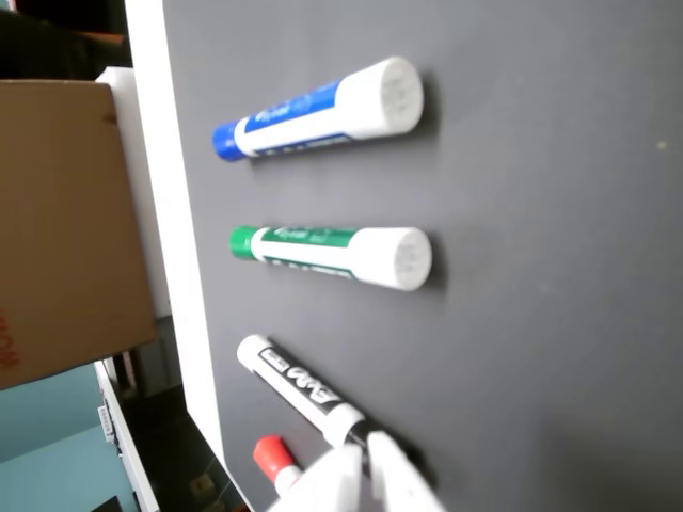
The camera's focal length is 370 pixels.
[request] What's the camera's distance to the surface at x=220, y=383, in centimeters? Number only.
[reply] 32.1
[request] camera to the surface at x=536, y=258 distance pls
Report lengths in centimeters. Number only.
[reply] 8.4
[request] i need the depth for the surface at x=36, y=425
Report lengths in centimeters. Number only.
[reply] 134.4
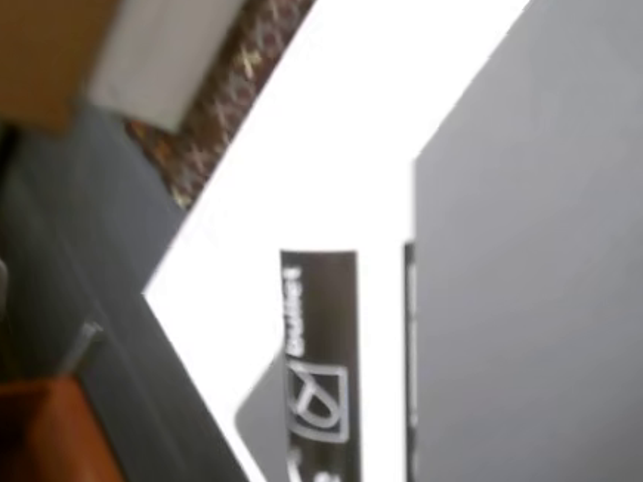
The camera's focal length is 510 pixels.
[request] What's the camera's distance to the surface at x=93, y=337, in centimeters? Number only.
[reply] 186.9
[request] camera to the surface at x=192, y=71 distance pls
Report lengths in centimeters. Number only.
[reply] 60.7
[request] i need the depth for the surface at x=11, y=187
Report lengths in centimeters. Number only.
[reply] 242.2
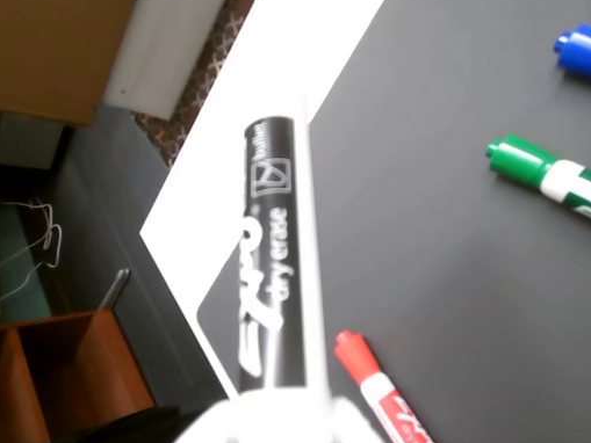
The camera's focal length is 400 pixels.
[request] What's the camera's distance to the surface at x=315, y=165, in centimeters? Number only.
[reply] 28.0
[request] camera to the surface at x=226, y=371 distance pls
Report lengths in centimeters. Number only.
[reply] 33.8
[request] i need the depth for the surface at x=369, y=100
Report lengths in centimeters. Number only.
[reply] 25.2
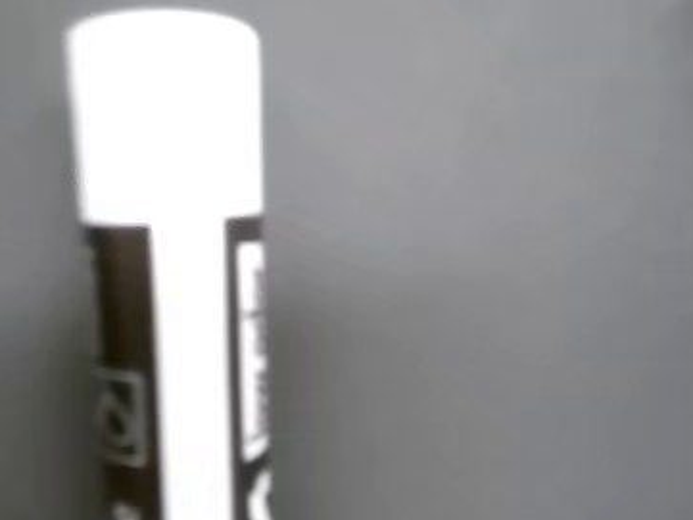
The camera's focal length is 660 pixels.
[request] What's the camera's distance to the surface at x=509, y=413, in centimeters? Number only.
[reply] 8.7
[request] camera to the surface at x=423, y=91 distance pls
Report lengths in centimeters. Number only.
[reply] 8.4
[request] i need the depth for the surface at x=498, y=484
Report lengths in centimeters. Number only.
[reply] 8.7
